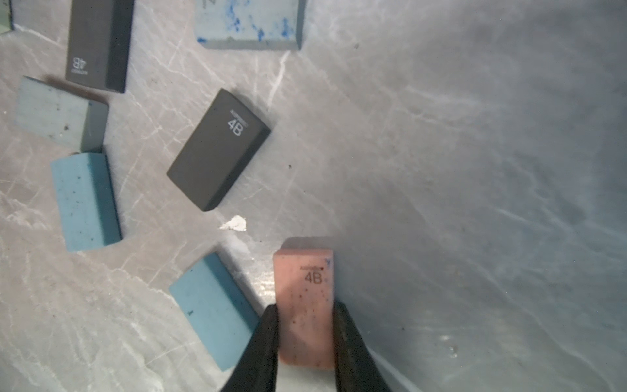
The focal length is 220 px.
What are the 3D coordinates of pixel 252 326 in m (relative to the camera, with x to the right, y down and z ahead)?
(-0.024, 0.056, 0.098)

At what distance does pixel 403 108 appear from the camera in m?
0.087

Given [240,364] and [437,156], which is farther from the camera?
[437,156]

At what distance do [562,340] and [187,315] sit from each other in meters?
0.152

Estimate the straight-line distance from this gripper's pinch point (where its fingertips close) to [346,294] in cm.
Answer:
1.9

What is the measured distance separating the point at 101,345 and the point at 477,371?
189 millimetres

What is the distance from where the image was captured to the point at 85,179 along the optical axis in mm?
107

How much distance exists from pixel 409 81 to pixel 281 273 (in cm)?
8.8

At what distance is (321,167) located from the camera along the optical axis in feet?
0.311

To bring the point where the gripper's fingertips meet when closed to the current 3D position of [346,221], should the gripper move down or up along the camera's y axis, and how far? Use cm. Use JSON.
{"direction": "up", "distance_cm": 3.9}

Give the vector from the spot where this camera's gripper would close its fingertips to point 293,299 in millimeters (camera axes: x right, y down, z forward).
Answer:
(-6, -9, -4)

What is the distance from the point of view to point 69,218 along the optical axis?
111 millimetres

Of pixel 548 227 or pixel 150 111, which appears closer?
pixel 548 227

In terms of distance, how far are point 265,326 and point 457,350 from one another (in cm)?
7.8

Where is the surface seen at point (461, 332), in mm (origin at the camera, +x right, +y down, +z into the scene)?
(62, 53, 88)

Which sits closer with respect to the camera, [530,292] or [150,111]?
[530,292]

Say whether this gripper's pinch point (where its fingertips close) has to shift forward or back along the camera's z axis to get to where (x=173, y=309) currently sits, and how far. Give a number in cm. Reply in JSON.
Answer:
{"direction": "forward", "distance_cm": 1.9}

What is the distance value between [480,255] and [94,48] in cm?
18.7

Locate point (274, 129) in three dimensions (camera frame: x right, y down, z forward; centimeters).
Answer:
(-1.4, -2.6, 9.8)

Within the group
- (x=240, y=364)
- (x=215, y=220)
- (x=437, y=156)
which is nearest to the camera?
(x=240, y=364)

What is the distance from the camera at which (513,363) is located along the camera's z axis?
0.085 meters

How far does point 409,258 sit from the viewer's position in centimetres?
9.0

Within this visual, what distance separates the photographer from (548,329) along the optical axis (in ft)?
0.271

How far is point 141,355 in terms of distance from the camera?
0.393 feet

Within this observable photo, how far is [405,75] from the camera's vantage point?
0.283 feet

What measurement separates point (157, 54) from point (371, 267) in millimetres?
136

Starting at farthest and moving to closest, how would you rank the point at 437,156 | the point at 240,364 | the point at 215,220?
the point at 215,220 > the point at 437,156 > the point at 240,364
